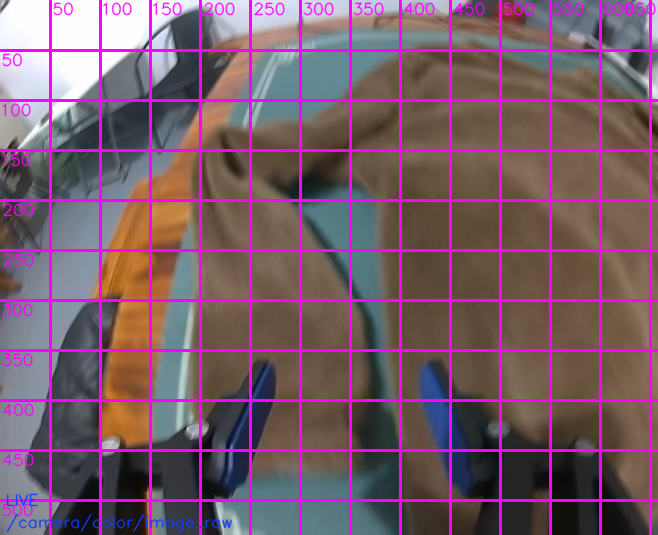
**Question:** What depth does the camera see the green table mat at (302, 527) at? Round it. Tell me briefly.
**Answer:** Estimated at 15 centimetres.

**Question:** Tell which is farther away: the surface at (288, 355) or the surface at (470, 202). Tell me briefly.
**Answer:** Farther: the surface at (470, 202)

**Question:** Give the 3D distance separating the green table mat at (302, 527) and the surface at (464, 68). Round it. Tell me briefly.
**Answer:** Just about 49 centimetres.

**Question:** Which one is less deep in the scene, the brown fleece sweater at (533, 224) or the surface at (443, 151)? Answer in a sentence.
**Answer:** The brown fleece sweater at (533, 224) is in front.

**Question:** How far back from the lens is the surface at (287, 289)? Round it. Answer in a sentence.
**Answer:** The depth is 20 centimetres.

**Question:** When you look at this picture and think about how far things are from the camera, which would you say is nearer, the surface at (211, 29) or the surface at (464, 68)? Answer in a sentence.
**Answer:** The surface at (464, 68) sits closer.

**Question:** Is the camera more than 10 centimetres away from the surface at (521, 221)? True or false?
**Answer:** true

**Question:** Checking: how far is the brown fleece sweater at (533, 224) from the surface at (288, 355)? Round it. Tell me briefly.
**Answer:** Approximately 20 centimetres.

